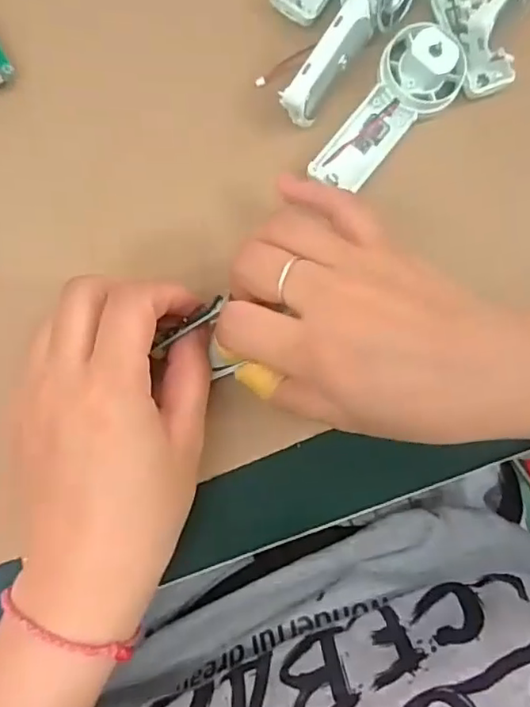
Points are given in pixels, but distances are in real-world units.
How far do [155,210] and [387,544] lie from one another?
211mm

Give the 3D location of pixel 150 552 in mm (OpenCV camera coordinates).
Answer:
(-42, 73, 217)

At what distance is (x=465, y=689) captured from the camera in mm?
196

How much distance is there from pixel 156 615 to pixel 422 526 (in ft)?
0.510

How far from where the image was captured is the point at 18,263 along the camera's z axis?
0.835 ft

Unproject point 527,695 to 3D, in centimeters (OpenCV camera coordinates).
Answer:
(8.2, 10.7, 18.2)

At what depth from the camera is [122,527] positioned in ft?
0.677

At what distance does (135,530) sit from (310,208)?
14.3cm

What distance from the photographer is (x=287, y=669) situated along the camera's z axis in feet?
0.772

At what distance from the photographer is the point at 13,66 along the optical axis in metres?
0.256

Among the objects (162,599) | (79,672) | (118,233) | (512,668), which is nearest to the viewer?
(512,668)

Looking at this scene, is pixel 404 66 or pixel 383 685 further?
pixel 404 66

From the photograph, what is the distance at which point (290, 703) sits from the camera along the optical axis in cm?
22.0

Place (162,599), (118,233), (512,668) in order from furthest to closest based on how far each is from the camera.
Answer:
(162,599) → (118,233) → (512,668)

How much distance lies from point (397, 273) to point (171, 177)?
11.9cm

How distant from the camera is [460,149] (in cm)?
29.2

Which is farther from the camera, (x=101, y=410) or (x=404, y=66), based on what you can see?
(x=404, y=66)

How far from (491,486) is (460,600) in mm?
199

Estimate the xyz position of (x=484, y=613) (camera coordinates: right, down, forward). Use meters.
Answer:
(0.088, 0.104, 0.231)

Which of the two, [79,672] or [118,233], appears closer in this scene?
[79,672]

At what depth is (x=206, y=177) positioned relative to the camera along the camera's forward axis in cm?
26.8

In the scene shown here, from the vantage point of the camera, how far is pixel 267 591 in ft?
0.994

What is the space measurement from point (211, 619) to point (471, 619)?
0.133m
